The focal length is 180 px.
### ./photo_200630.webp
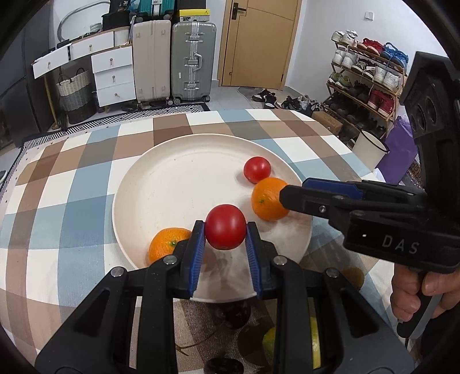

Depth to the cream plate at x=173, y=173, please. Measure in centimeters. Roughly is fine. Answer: Around 25 cm
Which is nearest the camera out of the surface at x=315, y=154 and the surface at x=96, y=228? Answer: The surface at x=96, y=228
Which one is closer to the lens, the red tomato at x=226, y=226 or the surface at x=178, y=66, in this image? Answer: The red tomato at x=226, y=226
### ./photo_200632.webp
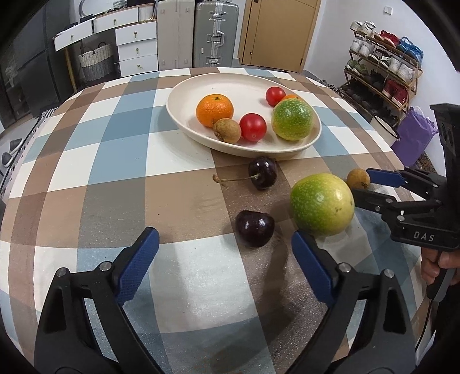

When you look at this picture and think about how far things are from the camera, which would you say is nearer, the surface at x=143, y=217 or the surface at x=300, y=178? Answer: The surface at x=143, y=217
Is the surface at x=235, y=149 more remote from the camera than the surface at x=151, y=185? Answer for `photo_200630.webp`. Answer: Yes
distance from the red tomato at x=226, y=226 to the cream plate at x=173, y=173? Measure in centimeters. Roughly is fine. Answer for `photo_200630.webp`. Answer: Around 16 cm
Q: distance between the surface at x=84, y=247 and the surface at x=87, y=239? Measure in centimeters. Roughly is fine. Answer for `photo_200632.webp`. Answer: Around 1 cm
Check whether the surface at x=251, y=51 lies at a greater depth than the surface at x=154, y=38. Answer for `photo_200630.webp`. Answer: Yes
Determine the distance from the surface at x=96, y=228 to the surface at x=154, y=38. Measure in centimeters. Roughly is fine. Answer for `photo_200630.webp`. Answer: Around 166 cm
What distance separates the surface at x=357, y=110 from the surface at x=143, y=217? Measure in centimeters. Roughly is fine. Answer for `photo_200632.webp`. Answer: Around 210 cm
